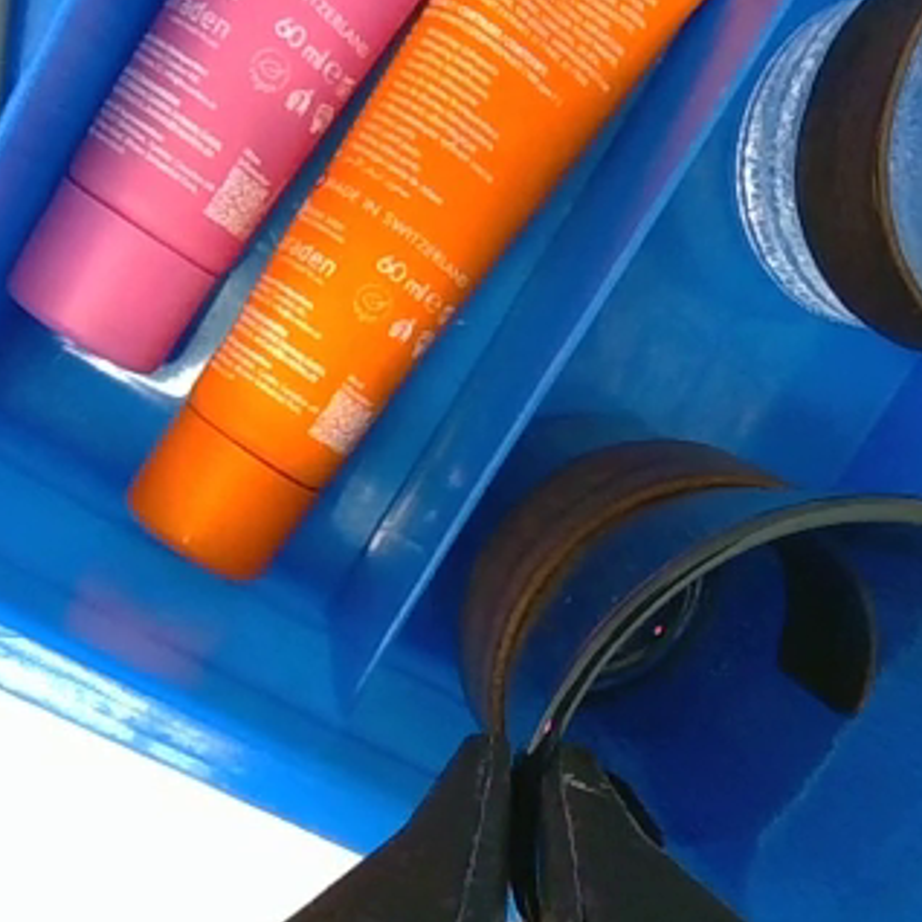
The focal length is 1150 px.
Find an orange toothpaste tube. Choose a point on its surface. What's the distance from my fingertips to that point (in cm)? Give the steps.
Where the fingertips would meet: at (522, 766), depth ≈ 14.9 cm
Orange toothpaste tube: at (540, 30), depth ≈ 19.7 cm
Forward = object depth − fingertip depth = 19.7 − 14.9 = 4.8 cm
Right of the fingertips ≈ 0.2 cm
Down from the fingertips ≈ -12.1 cm
Total distance = √(forward² + right² + down²) = √(4.8² + 0.2² + (-12.1)²) = 13.0 cm
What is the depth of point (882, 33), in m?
0.169
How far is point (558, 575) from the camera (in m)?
0.167
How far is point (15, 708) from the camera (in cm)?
23.9
